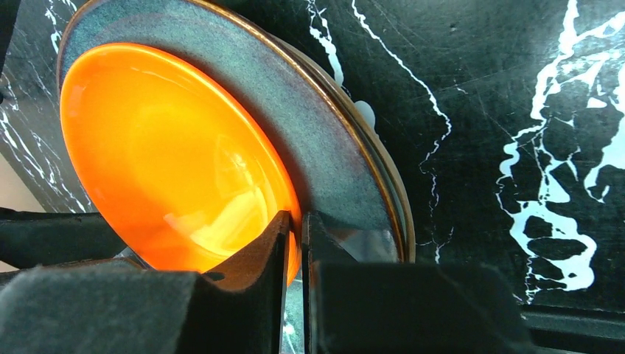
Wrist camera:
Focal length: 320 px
<question>Measure the straight-line distance from the surface at (93, 158) to the surface at (438, 37). Tell me briefly.</question>
<answer>Best guess: 193 mm.</answer>
<question>Measure the straight-line distance from the surface at (101, 29) to the surface at (89, 154). Tell me briefly.</question>
<answer>Best guess: 79 mm.</answer>
<question>Measure the straight-line distance from the surface at (88, 257) to the surface at (255, 271). Tell me briefly.</question>
<answer>Best guess: 200 mm.</answer>
<question>Seen from the camera, which is farther off, the surface at (101, 29) or the surface at (93, 158)? Answer in a sentence.</question>
<answer>That would be the surface at (93, 158).</answer>
